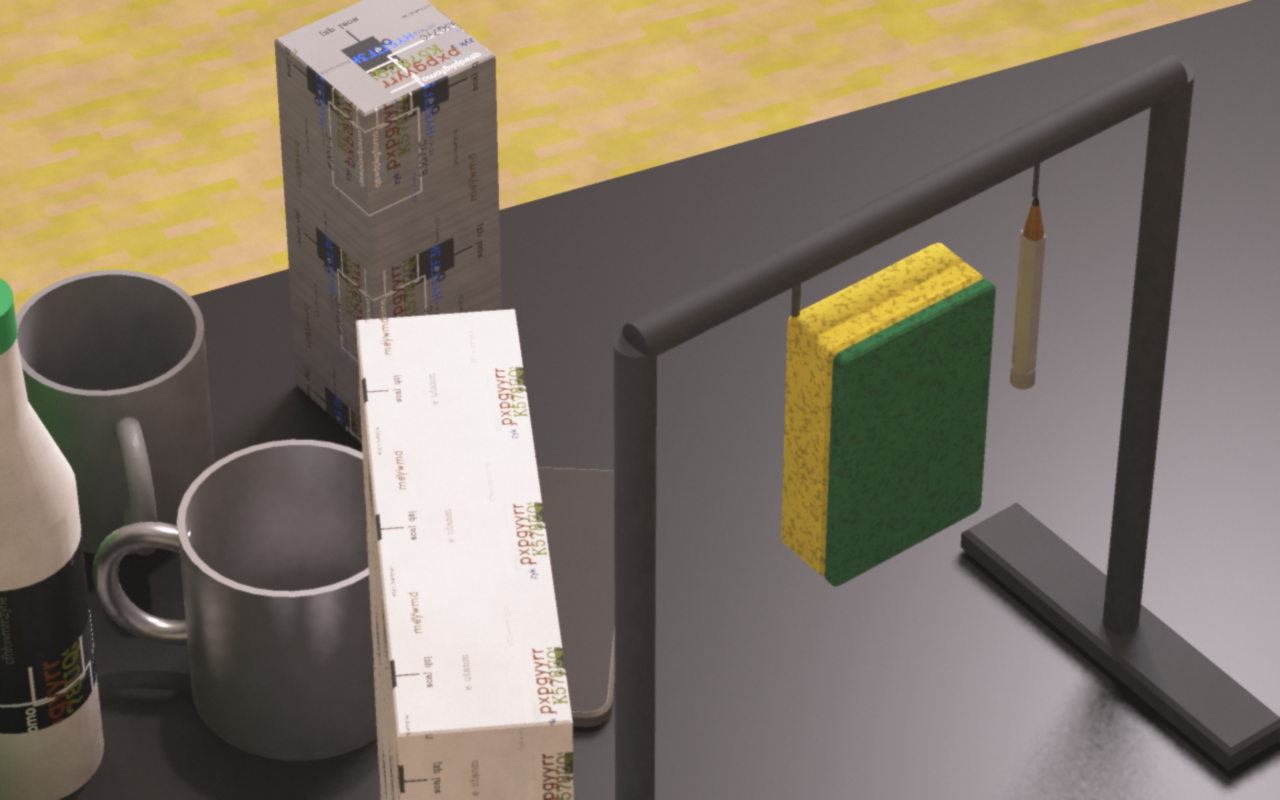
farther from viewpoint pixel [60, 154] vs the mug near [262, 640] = Pixel [60, 154].
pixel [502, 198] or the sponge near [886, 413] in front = The sponge near [886, 413].
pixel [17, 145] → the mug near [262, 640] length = 174cm.
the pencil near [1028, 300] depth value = 168cm.
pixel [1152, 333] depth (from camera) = 174cm.
